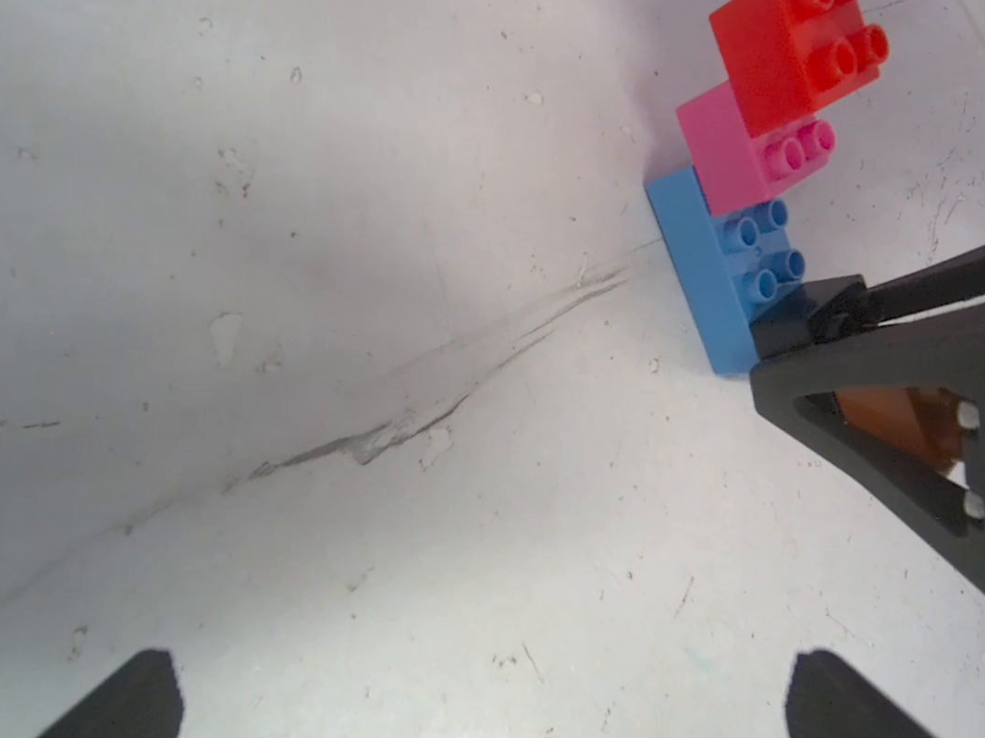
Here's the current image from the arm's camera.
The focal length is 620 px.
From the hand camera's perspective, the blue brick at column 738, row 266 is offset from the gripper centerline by 1.9 cm up.
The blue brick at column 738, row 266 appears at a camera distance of 19.2 cm.
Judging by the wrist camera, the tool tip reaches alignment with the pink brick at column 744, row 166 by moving up.
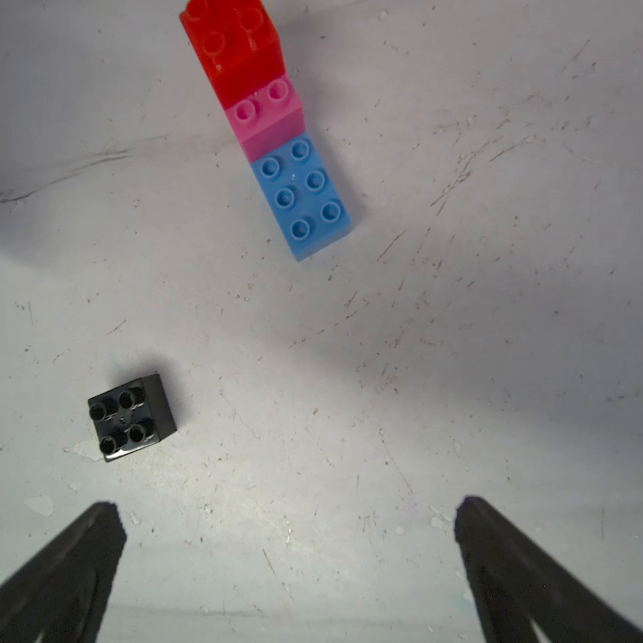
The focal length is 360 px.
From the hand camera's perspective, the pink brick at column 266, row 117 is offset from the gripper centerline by 8.9 cm up.
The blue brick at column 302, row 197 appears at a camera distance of 17.8 cm.
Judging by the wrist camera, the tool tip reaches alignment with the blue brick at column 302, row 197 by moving up.
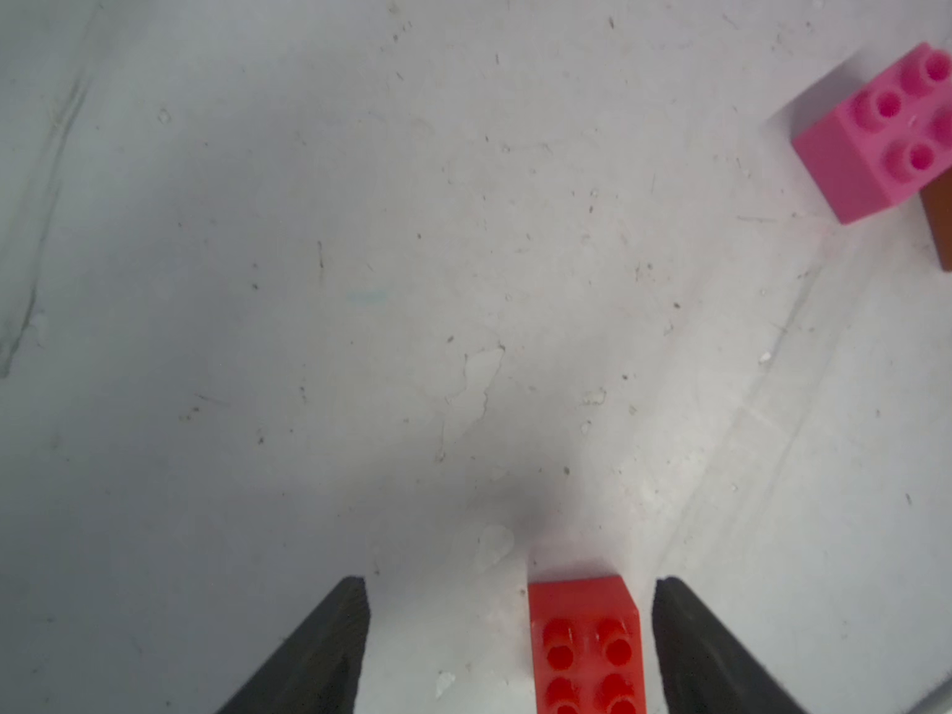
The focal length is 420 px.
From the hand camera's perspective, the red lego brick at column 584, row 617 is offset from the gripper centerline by 2.7 cm down.
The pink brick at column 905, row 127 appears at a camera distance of 11.8 cm.
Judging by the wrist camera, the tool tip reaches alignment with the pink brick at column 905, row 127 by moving up.
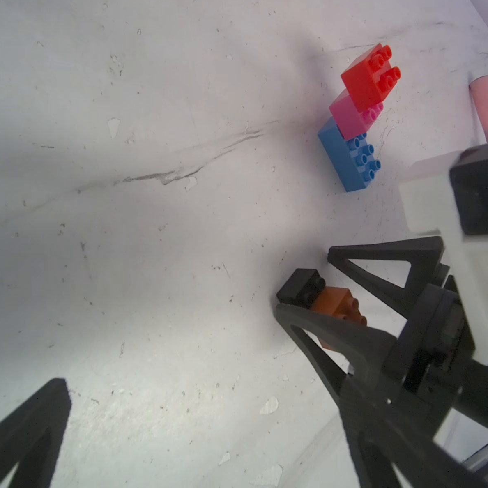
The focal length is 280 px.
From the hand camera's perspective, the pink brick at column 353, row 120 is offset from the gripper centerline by 6.6 cm up.
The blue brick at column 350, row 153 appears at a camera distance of 24.4 cm.
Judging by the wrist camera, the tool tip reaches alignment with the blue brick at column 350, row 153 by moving up.
